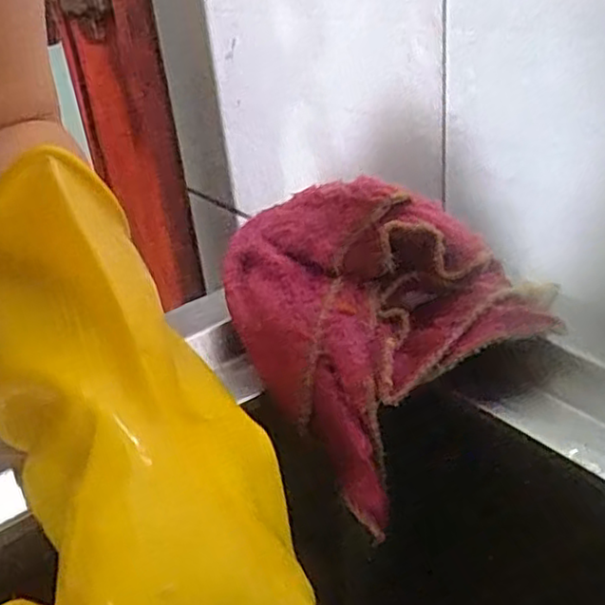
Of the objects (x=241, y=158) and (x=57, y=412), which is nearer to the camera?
(x=57, y=412)

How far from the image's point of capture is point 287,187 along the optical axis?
1.560 feet

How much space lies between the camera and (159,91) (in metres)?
0.491

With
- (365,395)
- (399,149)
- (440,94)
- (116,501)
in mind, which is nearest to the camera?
(116,501)

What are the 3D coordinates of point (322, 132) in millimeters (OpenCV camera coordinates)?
(12, -103, 418)

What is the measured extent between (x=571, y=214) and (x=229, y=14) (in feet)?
0.899

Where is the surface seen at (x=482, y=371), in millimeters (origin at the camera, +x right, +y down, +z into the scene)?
(71, 28, 275)

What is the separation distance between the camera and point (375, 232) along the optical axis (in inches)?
10.70

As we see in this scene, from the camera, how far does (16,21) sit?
0.297 metres

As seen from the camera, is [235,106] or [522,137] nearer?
[522,137]

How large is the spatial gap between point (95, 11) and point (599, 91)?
32.5 centimetres

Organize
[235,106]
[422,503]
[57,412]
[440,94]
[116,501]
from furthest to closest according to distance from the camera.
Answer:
1. [235,106]
2. [440,94]
3. [422,503]
4. [57,412]
5. [116,501]

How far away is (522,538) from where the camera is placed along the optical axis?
0.848 ft

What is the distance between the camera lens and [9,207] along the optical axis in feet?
0.852

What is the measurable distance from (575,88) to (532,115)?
2.2cm

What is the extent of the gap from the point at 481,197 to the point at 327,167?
12.1cm

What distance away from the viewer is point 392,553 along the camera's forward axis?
0.293 m

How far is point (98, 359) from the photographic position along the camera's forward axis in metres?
0.212

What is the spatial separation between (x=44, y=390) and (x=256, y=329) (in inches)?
3.59

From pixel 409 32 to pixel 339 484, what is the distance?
0.709 feet

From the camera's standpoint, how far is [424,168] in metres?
0.358

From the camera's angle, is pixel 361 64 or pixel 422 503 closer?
pixel 422 503

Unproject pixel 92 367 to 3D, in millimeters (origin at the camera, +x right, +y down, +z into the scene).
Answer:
(-65, 20, 210)
